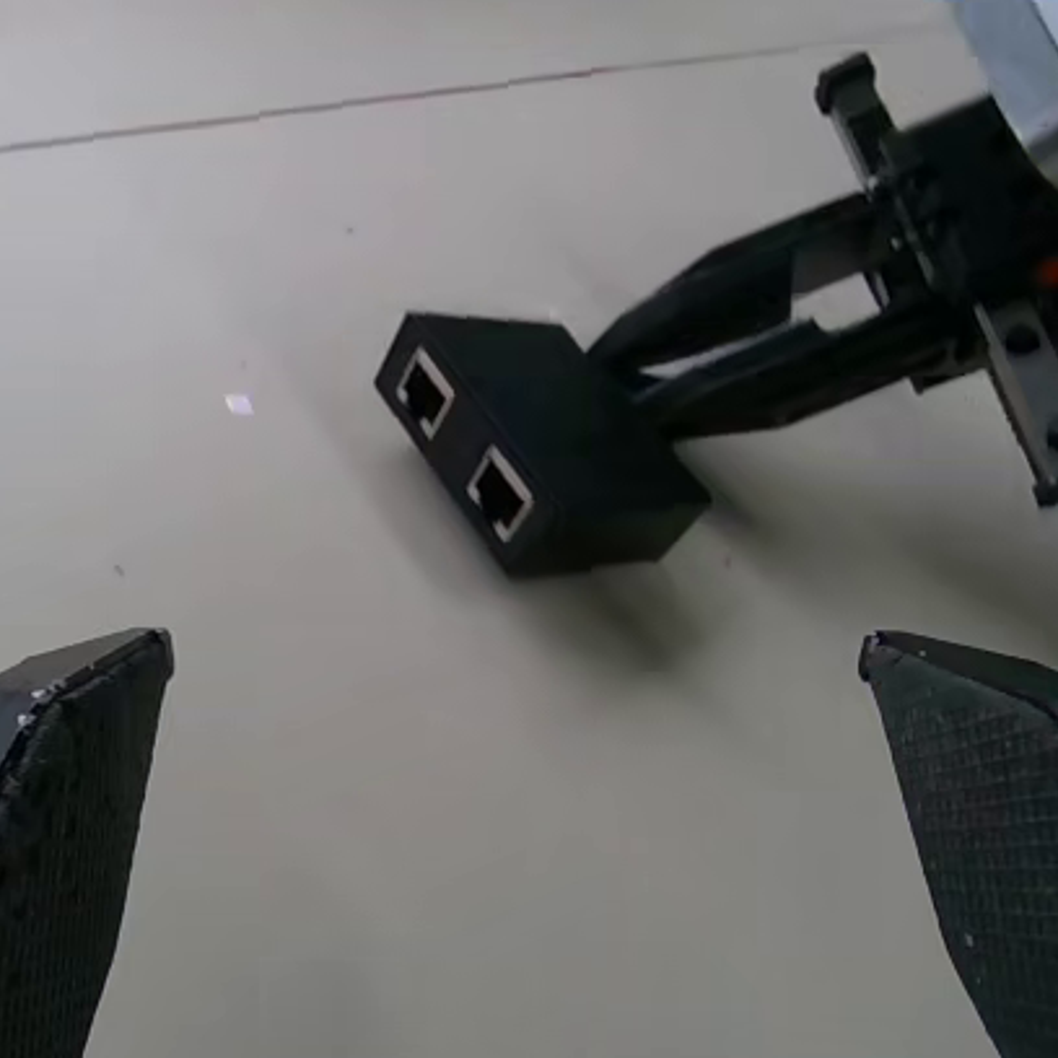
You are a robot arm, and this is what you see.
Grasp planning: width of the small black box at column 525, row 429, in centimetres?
6.1 cm
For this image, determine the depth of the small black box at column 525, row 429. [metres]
0.190 m
